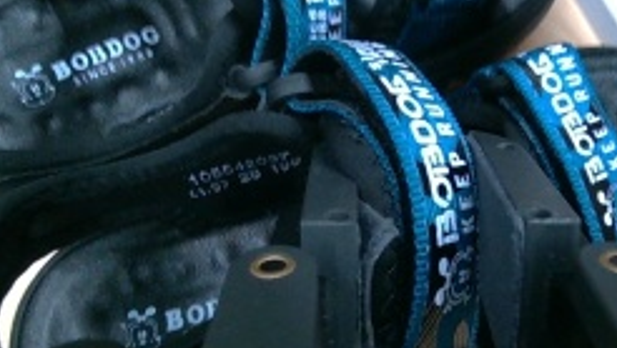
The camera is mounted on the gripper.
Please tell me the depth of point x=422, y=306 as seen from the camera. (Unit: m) About 0.081 m
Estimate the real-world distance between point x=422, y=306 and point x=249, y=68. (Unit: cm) About 5.5 cm
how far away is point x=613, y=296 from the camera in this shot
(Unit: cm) About 6.0 cm
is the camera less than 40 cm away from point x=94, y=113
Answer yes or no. Yes
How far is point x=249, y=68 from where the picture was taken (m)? About 0.106 m
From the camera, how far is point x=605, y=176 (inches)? About 3.7 in
